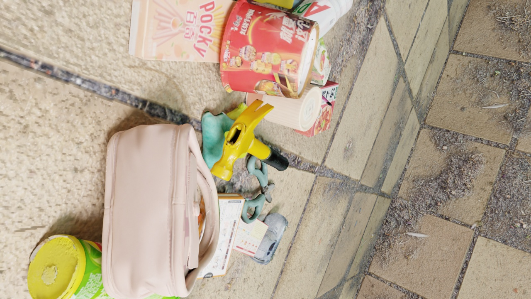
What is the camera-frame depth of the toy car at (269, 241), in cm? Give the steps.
Edges: (279, 213), (257, 262)
True span across the line of sight: about 12.1 cm
Apparent span = sqrt((279 - 257)^2 + (262 - 213)^2) = 54 px
Focal length: about 380 px
Distance from the camera = focal length * true span / apparent span = 380 * 12.1 / 54 = 85.1 cm
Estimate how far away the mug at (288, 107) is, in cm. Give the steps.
Edges: (245, 103), (321, 93)
True span across the line of sight: about 13.2 cm
Apparent span = sqrt((321 - 245)^2 + (103 - 93)^2) = 77 px
Distance from the camera = focal length * true span / apparent span = 380 * 13.2 / 77 = 65.1 cm
